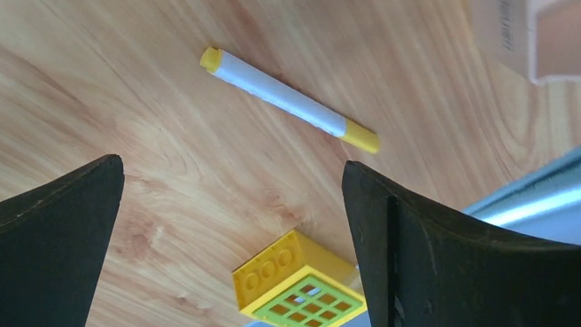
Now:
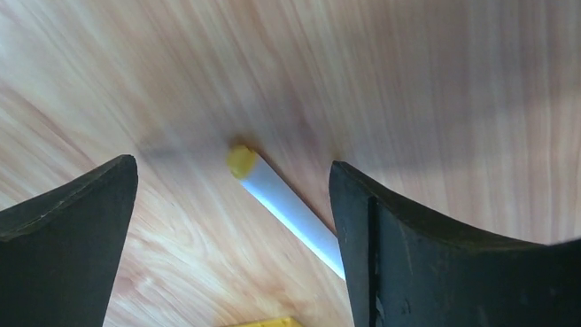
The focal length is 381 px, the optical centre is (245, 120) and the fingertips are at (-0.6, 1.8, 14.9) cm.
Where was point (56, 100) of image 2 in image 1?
[40, 46]
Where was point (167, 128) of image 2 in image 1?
[136, 45]
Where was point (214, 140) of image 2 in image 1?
[175, 45]
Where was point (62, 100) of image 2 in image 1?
[45, 45]
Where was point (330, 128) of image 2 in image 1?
[262, 9]
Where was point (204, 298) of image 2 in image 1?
[213, 234]
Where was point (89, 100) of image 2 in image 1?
[68, 38]
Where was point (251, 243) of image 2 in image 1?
[234, 149]
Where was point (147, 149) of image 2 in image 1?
[122, 71]
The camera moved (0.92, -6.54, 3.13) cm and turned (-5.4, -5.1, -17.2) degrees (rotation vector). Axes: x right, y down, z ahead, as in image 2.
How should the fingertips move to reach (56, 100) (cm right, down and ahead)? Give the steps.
Same point in image 1: (40, 46)
Lens distortion: small
Corrected for the turn = (40, 46) rotated by (5.4, 5.1, 17.2) degrees = (112, -40)
Shift in y = -40 − 100 = -140 px
Pixels from centre = -40 − 120 = -160 px
Depth = (focal length × move down − pixels from centre × move ahead) ÷ shift = (381 × (-6.54) − (-160) × 3.13) ÷ (-140) = (-2491.74 − (-500.8)) ÷ (-140) = -1990.94 ÷ (-140) = 14.2 cm
Right of the camera = (x − centre x) × depth ÷ focal length = (56 − 245) × 14.2 ÷ 381 = -7.0 cm
Down from the camera = (y − centre y) × depth ÷ focal length = (100 − 120) × 14.2 ÷ 381 = -0.7 cm
From the fingertips = (right, down, depth) − fingertips = (-7.0, -0.7, 14.2) − (-0.6, 1.8, 14.9) = (-6.4, -2.5, -0.7) cm
Would the fingertips close on that exact spot? no
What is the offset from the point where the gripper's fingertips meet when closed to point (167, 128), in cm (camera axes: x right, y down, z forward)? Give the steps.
Same point in image 1: (136, 45)
Lens distortion: small
Corrected for the turn = (136, 45) rotated by (5.4, 5.1, 17.2) degrees = (201, -15)
Shift in y = -15 − 128 = -143 px
Pixels from centre = -15 − 120 = -135 px
Depth = (focal length × move down − pixels from centre × move ahead) ÷ shift = (381 × (-6.54) − (-135) × 3.13) ÷ (-143) = (-2491.74 − (-422.55)) ÷ (-143) = -2069.19 ÷ (-143) = 14.5 cm
Right of the camera = (x − centre x) × depth ÷ focal length = (167 − 245) × 14.5 ÷ 381 = -3.0 cm
Down from the camera = (y − centre y) × depth ÷ focal length = (128 − 120) × 14.5 ÷ 381 = 0.3 cm
From the fingertips = (right, down, depth) − fingertips = (-3.0, 0.3, 14.5) − (-0.6, 1.8, 14.9) = (-2.4, -1.5, -0.4) cm
Would the fingertips close on that exact spot? maybe
